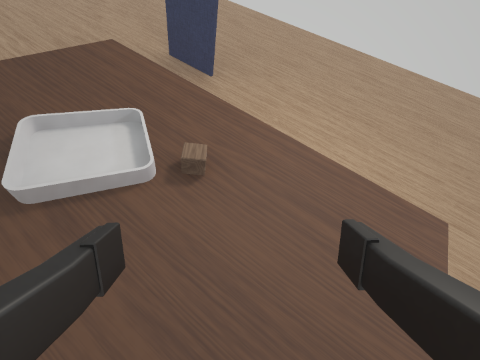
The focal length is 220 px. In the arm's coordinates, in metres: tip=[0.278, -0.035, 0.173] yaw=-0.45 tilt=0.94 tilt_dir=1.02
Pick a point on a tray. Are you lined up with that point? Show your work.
Tray: pixel (78, 154)
Spot straight below the gripper: (207, 320)
Offset right in the image ≈ -0.234 m
Offset up in the image ≈ 0.239 m
Image right, in the arm's axes = (cos(yaw), sin(yaw)) = (cos(-0.45), sin(-0.45)) = (0.900, -0.435)
Image up, in the arm's axes = (-sin(yaw), cos(yaw)) = (0.435, 0.900)
Move = offset right × image right + offset up × image up = -0.234 × (0.900, -0.435) + 0.239 × (0.435, 0.900) = (-0.107, 0.317) m
New position = tip + move = (0.278, -0.035) + (-0.107, 0.317) = (0.171, 0.282) m
Length of the move = √((-0.107)² + 0.317²) = 0.335 m
Lined up (within 0.02 m)? 0.335 ≥ 0.02, so no
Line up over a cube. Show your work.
Cube: pixel (193, 159)
Spot straight below the gripper: (207, 320)
Offset right in the image ≈ -0.040 m
Offset up in the image ≈ 0.219 m
Image right, in the arm's axes = (cos(yaw), sin(yaw)) = (cos(-0.45), sin(-0.45)) = (0.900, -0.435)
Image up, in the arm's axes = (-sin(yaw), cos(yaw)) = (0.435, 0.900)
Move = offset right × image right + offset up × image up = -0.040 × (0.900, -0.435) + 0.219 × (0.435, 0.900) = (0.059, 0.214) m
New position = tip + move = (0.278, -0.035) + (0.059, 0.214) = (0.337, 0.179) m
Length of the move = √(0.059² + 0.214²) = 0.222 m
Lined up already (within 0.02 m)? 0.222 ≥ 0.02, so no
